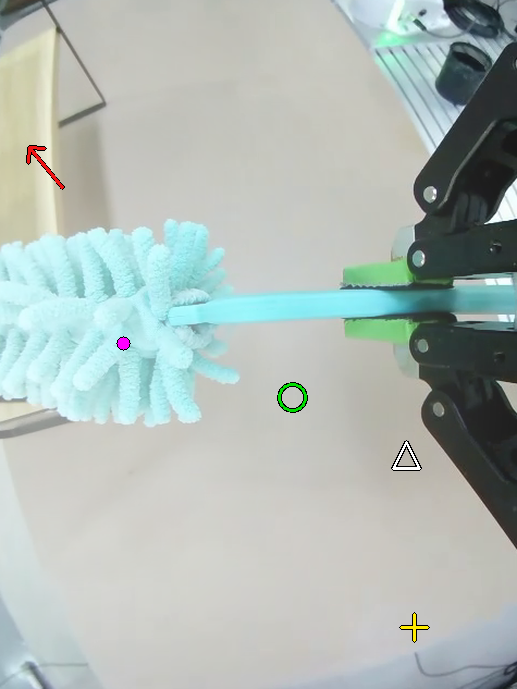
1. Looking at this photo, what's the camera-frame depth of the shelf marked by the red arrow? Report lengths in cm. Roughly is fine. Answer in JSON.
{"value_cm": 26}
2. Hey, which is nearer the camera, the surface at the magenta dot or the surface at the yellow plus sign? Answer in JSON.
{"value": "surface at the magenta dot"}
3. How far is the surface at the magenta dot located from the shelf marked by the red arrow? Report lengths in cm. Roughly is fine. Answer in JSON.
{"value_cm": 27}
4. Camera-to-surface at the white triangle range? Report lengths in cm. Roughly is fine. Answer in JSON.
{"value_cm": 37}
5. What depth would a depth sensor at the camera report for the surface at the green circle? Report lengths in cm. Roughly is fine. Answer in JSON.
{"value_cm": 39}
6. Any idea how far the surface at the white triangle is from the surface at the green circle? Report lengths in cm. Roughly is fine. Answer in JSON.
{"value_cm": 13}
